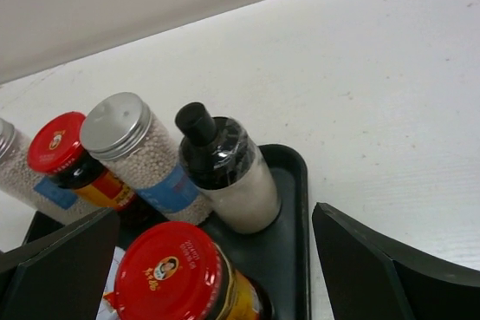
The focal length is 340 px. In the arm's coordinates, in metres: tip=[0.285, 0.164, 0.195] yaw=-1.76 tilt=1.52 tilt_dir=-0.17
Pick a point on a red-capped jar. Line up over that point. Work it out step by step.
Red-capped jar: at (181, 295)
Where the gripper would land: (299, 309)
Error right in the picture ~ -0.037 m
Error up in the picture ~ -0.020 m (measured parallel to the ground, though from here the point appears above the landing spot)
Picture right, in the arm's axes = (cos(yaw), sin(yaw)) = (cos(-1.76), sin(-1.76)) = (-0.188, -0.982)
Picture up, in the arm's axes = (-sin(yaw), cos(yaw)) = (0.982, -0.188)
Move = error right * picture right + error up * picture up = -0.037 * (-0.188, -0.982) + (-0.020) * (0.982, -0.188) = (-0.013, 0.040) m
Target = tip + move = (0.285, 0.164) + (-0.013, 0.040) = (0.272, 0.204) m
Length of the move = sqrt((-0.013)**2 + 0.040**2) = 0.042 m
Lined up already (within 0.02 m)? 0.042 >= 0.02, so no
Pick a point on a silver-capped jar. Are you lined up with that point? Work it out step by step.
Silver-capped jar: at (123, 134)
Where the gripper would land: (299, 309)
Error right in the picture ~ -0.083 m
Error up in the picture ~ 0.095 m
Picture right, in the arm's axes = (cos(yaw), sin(yaw)) = (cos(-1.76), sin(-1.76)) = (-0.188, -0.982)
Picture up, in the arm's axes = (-sin(yaw), cos(yaw)) = (0.982, -0.188)
Move = error right * picture right + error up * picture up = -0.083 * (-0.188, -0.982) + 0.095 * (0.982, -0.188) = (0.109, 0.064) m
Target = tip + move = (0.285, 0.164) + (0.109, 0.064) = (0.394, 0.228) m
Length of the move = sqrt(0.109**2 + 0.064**2) = 0.126 m
Lined up (within 0.02 m)? 0.126 >= 0.02, so no
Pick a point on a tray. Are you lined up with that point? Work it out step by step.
Tray: at (273, 256)
Where the gripper would land: (299, 309)
Error right in the picture ~ -0.019 m
Error up in the picture ~ 0.050 m
Picture right, in the arm's axes = (cos(yaw), sin(yaw)) = (cos(-1.76), sin(-1.76)) = (-0.188, -0.982)
Picture up, in the arm's axes = (-sin(yaw), cos(yaw)) = (0.982, -0.188)
Move = error right * picture right + error up * picture up = -0.019 * (-0.188, -0.982) + 0.050 * (0.982, -0.188) = (0.053, 0.009) m
Target = tip + move = (0.285, 0.164) + (0.053, 0.009) = (0.338, 0.173) m
Length of the move = sqrt(0.053**2 + 0.009**2) = 0.054 m
Lined up (within 0.02 m)? 0.054 >= 0.02, so no
